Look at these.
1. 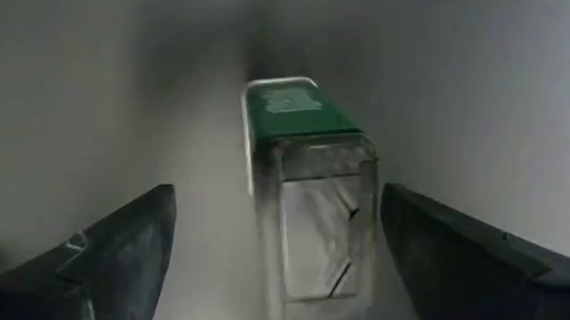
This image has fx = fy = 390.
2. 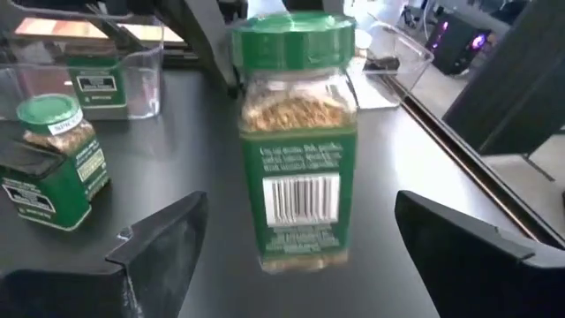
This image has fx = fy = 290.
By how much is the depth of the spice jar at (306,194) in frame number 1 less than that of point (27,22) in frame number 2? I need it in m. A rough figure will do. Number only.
0.38

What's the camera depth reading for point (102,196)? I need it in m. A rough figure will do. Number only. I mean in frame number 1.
0.19

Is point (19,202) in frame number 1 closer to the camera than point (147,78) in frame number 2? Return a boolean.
true

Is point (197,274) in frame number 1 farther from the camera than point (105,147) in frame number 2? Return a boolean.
false

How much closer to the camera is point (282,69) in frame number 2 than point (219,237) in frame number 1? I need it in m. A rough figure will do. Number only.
0.12

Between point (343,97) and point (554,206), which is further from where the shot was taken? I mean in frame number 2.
point (554,206)

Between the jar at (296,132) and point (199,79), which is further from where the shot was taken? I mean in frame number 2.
point (199,79)

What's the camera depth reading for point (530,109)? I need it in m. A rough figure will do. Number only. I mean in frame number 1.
0.19

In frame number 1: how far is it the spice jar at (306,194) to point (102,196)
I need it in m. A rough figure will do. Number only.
0.13

